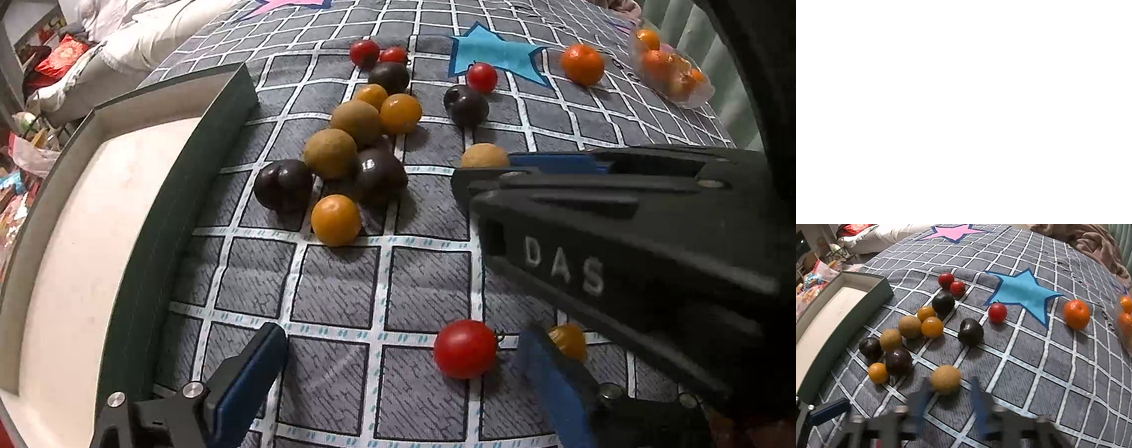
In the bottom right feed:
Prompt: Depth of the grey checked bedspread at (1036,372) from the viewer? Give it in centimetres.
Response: 12.2 centimetres

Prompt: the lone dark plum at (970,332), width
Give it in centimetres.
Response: 2.4 centimetres

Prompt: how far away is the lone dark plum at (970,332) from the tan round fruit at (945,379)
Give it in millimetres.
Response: 50 millimetres

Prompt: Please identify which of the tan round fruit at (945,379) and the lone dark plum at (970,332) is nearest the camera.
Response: the tan round fruit

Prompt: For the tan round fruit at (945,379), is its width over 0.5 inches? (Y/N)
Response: Y

